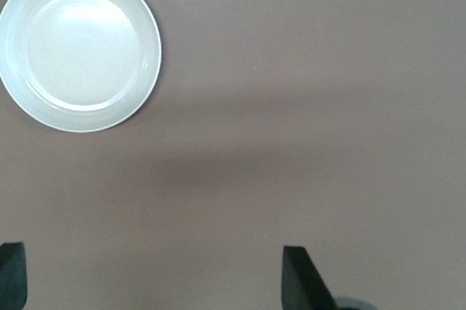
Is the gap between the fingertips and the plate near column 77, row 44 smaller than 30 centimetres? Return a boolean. False
